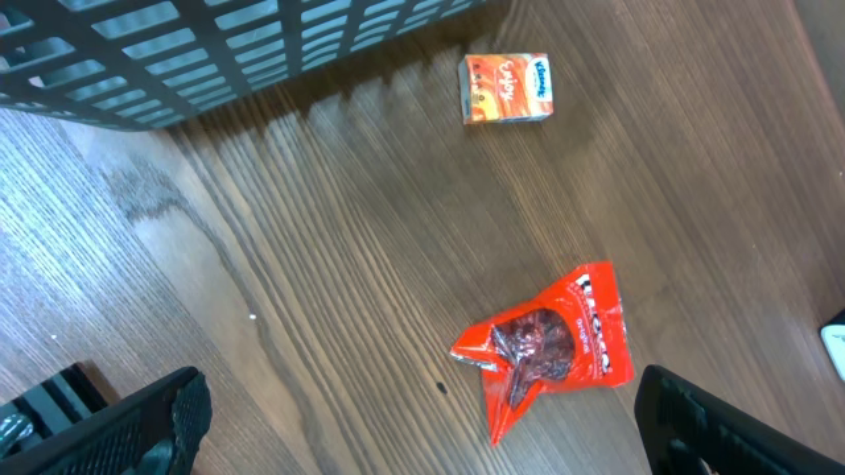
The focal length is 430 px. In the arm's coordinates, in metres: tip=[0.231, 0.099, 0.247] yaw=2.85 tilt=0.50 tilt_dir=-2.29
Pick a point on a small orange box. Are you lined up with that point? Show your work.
Small orange box: pixel (506, 79)
Where the gripper would land: (350, 279)
Error right in the image ≈ 0.121 m
Error up in the image ≈ 0.163 m
Image right, in the arm's axes = (cos(yaw), sin(yaw)) = (cos(2.85), sin(2.85)) = (-0.958, 0.287)
Image up, in the arm's axes = (-sin(yaw), cos(yaw)) = (-0.287, -0.958)
Move = error right · image right + error up · image up = 0.121 · (-0.958, 0.287) + 0.163 · (-0.287, -0.958) = (-0.163, -0.121) m
Target = tip + move = (0.231, 0.099) + (-0.163, -0.121) = (0.068, -0.022) m
Distance to move = √((-0.163)² + (-0.121)²) = 0.203 m
Lined up (within 0.02 m)? 0.203 ≥ 0.02, so no
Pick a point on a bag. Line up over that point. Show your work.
Bag: pixel (549, 347)
Where the gripper would land: (350, 279)
Error right in the image ≈ 0.153 m
Error up in the image ≈ -0.052 m
Image right, in the arm's axes = (cos(yaw), sin(yaw)) = (cos(2.85), sin(2.85)) = (-0.958, 0.287)
Image up, in the arm's axes = (-sin(yaw), cos(yaw)) = (-0.287, -0.958)
Move = error right · image right + error up · image up = 0.153 · (-0.958, 0.287) + (-0.052) · (-0.287, -0.958) = (-0.132, 0.094) m
Target = tip + move = (0.231, 0.099) + (-0.132, 0.094) = (0.099, 0.193) m
Distance to move = √((-0.132)² + 0.094²) = 0.162 m
Lined up before moving (within 0.02 m)? 0.162 ≥ 0.02, so no
